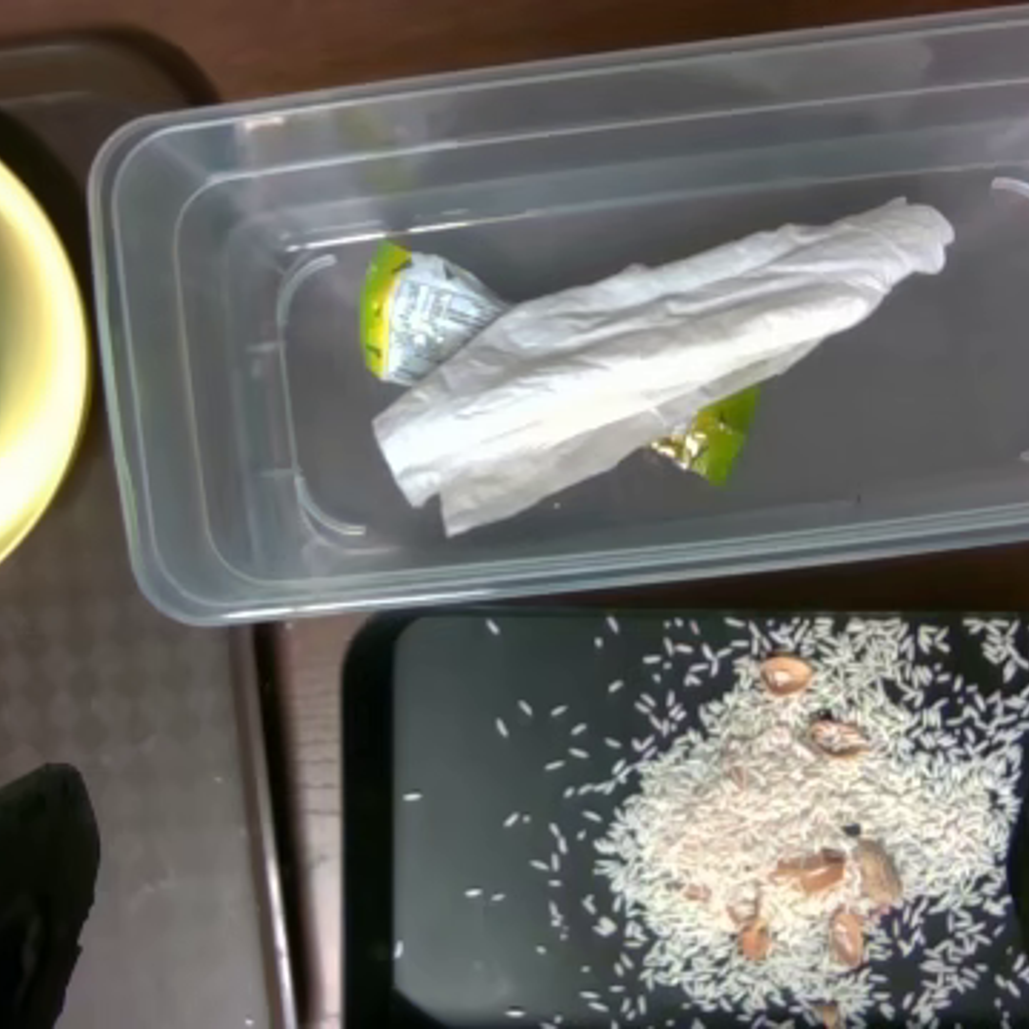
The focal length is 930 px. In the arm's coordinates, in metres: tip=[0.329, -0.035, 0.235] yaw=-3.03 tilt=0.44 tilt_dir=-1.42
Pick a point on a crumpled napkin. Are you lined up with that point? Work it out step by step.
Crumpled napkin: pixel (633, 327)
Spot straight below the gripper: (555, 615)
Gap right in the picture ≈ 0.025 m
Gap up in the picture ≈ 0.097 m
Picture right, in the arm's axes = (cos(yaw), sin(yaw)) = (cos(-3.03), sin(-3.03)) = (-0.994, -0.111)
Picture up, in the arm's axes = (-sin(yaw), cos(yaw)) = (0.111, -0.994)
Move = gap right × picture right + gap up × picture up = 0.025 × (-0.994, -0.111) + 0.097 × (0.111, -0.994) = (-0.014, -0.099) m
Target = tip + move = (0.329, -0.035) + (-0.014, -0.099) = (0.315, -0.134) m
Length of the move = √((-0.014)² + (-0.099)²) = 0.100 m
Lined up (within 0.02 m)? 0.100 ≥ 0.02, so no
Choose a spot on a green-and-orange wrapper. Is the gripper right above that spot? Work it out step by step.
Green-and-orange wrapper: pixel (413, 295)
Spot straight below the gripper: (555, 615)
Gap right in the picture ≈ -0.048 m
Gap up in the picture ≈ 0.109 m
Picture right, in the arm's axes = (cos(yaw), sin(yaw)) = (cos(-3.03), sin(-3.03)) = (-0.994, -0.111)
Picture up, in the arm's axes = (-sin(yaw), cos(yaw)) = (0.111, -0.994)
Move = gap right × picture right + gap up × picture up = -0.048 × (-0.994, -0.111) + 0.109 × (0.111, -0.994) = (0.060, -0.103) m
Target = tip + move = (0.329, -0.035) + (0.060, -0.103) = (0.389, -0.138) m
Length of the move = √(0.060² + (-0.103)²) = 0.119 m
Lined up (within 0.02 m)? 0.119 ≥ 0.02, so no
